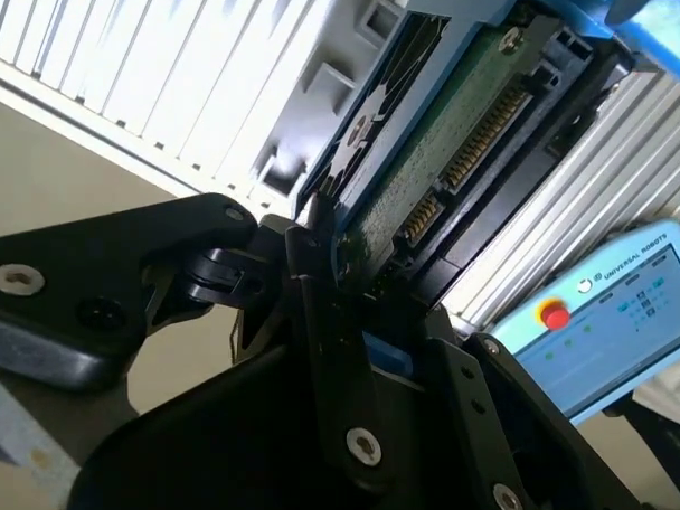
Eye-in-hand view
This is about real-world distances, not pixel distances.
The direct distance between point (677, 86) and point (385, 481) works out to 55.2 cm.
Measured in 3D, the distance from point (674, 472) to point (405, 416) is 102.0 cm.
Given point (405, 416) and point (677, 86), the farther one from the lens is point (677, 86).
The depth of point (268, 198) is 47.5 cm.
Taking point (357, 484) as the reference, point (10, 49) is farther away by 33.4 cm.
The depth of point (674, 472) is 82.1 cm.
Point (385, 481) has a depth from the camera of 6.4 cm.
